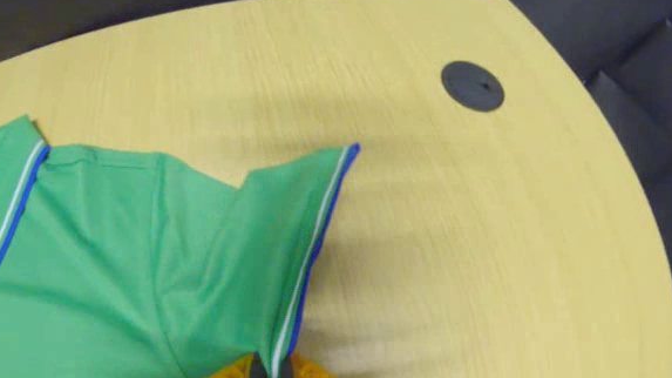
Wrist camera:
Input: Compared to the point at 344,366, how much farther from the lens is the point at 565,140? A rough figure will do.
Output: The point at 565,140 is 9 cm farther back.
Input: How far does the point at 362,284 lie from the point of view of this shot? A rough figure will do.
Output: Depth: 20 cm.
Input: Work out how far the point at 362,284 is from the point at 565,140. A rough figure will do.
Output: The distance is about 22 cm.
